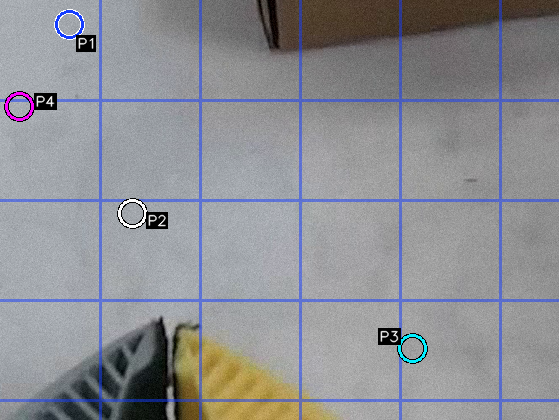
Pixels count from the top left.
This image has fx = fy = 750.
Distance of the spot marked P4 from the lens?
9.6 inches.
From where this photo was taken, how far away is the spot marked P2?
8.6 inches.
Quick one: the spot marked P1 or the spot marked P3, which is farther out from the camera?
The spot marked P1.
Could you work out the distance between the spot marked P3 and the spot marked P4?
5.8 inches.
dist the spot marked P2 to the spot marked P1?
3.4 inches.
